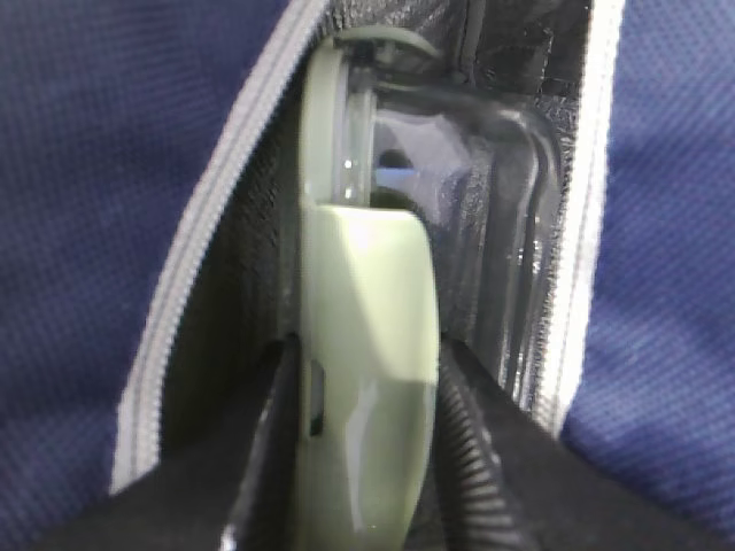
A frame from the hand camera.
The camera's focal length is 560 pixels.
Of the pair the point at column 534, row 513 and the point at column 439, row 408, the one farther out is the point at column 439, row 408.
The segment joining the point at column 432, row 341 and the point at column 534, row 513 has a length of 37 millimetres.
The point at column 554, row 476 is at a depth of 70 millimetres.
